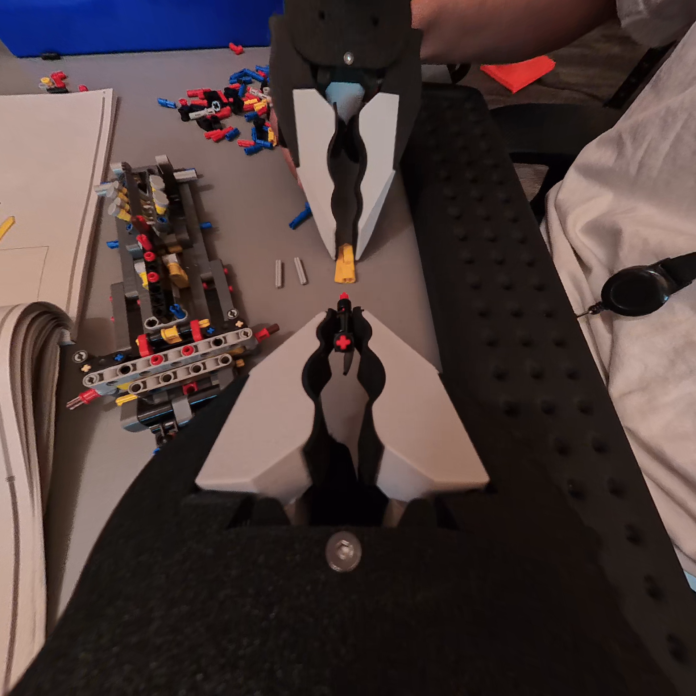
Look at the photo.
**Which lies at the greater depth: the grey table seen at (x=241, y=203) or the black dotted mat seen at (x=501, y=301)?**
The grey table lies farther out.

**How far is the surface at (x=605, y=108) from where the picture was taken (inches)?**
Its depth is about 14.2 in.

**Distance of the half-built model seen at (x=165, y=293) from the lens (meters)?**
About 0.171 m.

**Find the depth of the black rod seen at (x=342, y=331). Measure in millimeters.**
Around 131 mm.

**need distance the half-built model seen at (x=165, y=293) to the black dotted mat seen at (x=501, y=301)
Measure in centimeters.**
Close to 21.2 cm.

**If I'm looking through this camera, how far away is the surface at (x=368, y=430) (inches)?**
The depth is 3.0 in.

